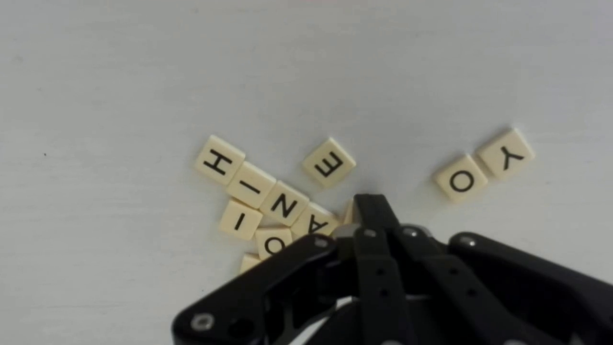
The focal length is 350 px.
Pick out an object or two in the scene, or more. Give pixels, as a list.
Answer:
- partly hidden tile (348,214)

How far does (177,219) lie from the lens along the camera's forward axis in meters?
0.183

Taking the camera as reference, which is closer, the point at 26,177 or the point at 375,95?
the point at 375,95

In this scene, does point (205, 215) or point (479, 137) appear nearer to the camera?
point (479, 137)

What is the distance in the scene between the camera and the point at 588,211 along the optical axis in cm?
17.3

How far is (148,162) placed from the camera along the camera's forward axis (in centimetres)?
17.0

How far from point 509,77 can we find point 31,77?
20.7cm

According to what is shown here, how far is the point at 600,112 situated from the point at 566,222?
56 millimetres

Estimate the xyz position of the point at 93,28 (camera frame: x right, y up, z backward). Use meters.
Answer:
(-0.089, 0.061, -0.146)

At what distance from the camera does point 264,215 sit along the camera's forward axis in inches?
7.02

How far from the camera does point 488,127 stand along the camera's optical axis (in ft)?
0.515

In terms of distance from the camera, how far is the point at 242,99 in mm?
156

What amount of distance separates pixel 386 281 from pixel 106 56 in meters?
0.145

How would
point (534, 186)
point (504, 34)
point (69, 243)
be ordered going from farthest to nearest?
point (69, 243), point (534, 186), point (504, 34)

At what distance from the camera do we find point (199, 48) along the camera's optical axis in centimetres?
14.8

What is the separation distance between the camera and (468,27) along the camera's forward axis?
141 millimetres

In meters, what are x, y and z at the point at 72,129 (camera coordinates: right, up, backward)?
(-0.111, 0.021, -0.165)

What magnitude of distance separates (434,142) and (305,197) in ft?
0.214
